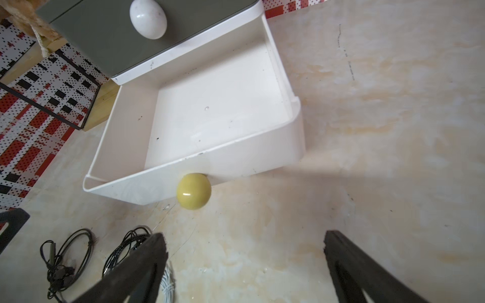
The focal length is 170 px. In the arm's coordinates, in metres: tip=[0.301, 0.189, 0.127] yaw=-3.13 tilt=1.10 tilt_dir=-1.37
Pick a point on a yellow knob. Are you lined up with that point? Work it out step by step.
Yellow knob: pixel (194, 191)
Spot straight below the gripper: (282, 260)
Offset right in the image ≈ -0.047 m
Offset up in the image ≈ 0.039 m
Image right, in the arm's axes = (cos(yaw), sin(yaw)) = (cos(-3.13), sin(-3.13)) = (-1.000, -0.012)
Image up, in the arm's axes = (-sin(yaw), cos(yaw)) = (0.012, -1.000)
Move = offset right * image right + offset up * image up = -0.047 * (-1.000, -0.012) + 0.039 * (0.012, -1.000) = (0.047, -0.038) m
Goal = tip + move = (0.301, 0.189) + (0.047, -0.038) = (0.348, 0.151) m
Length of the move = sqrt(0.047^2 + (-0.038)^2) = 0.060 m
Lined up (within 0.02 m)? 0.060 >= 0.02, so no
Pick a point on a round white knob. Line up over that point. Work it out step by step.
Round white knob: pixel (147, 15)
Spot straight below the gripper: (282, 260)
Offset right in the image ≈ -0.063 m
Offset up in the image ≈ 0.157 m
Image right, in the arm's axes = (cos(yaw), sin(yaw)) = (cos(-3.13), sin(-3.13)) = (-1.000, -0.012)
Image up, in the arm's axes = (-sin(yaw), cos(yaw)) = (0.012, -1.000)
Move = offset right * image right + offset up * image up = -0.063 * (-1.000, -0.012) + 0.157 * (0.012, -1.000) = (0.065, -0.156) m
Goal = tip + move = (0.301, 0.189) + (0.065, -0.156) = (0.366, 0.033) m
Length of the move = sqrt(0.065^2 + (-0.156)^2) = 0.169 m
Lined up before moving (within 0.02 m)? 0.169 >= 0.02, so no
